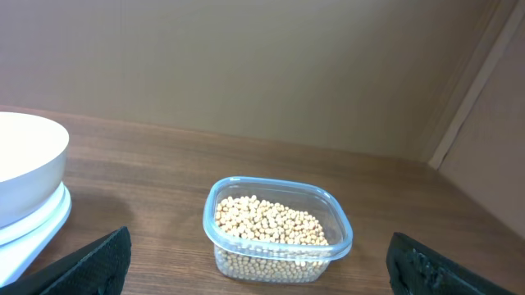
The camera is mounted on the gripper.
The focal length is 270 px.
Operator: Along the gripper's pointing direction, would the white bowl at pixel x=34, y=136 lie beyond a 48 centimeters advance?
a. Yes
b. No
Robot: b
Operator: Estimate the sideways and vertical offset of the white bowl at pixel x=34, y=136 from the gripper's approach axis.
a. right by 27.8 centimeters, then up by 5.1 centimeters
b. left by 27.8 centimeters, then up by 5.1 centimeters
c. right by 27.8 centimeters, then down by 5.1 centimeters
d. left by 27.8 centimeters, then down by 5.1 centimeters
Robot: d
